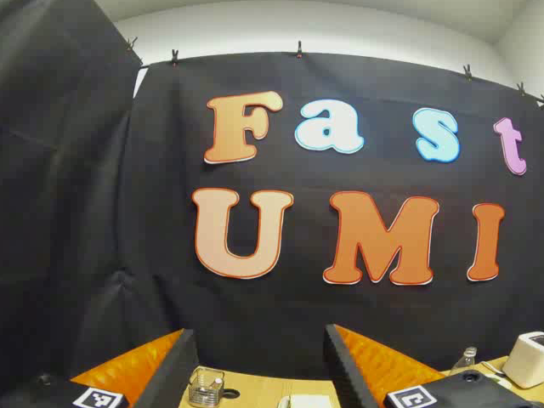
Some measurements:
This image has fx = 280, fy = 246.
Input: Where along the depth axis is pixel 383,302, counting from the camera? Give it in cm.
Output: 70.9 centimeters, roughly.
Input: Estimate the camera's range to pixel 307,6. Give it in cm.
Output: About 149.8 centimeters from the camera.
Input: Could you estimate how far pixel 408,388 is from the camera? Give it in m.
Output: It's 0.067 meters away.
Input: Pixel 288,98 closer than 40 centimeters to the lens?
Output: No
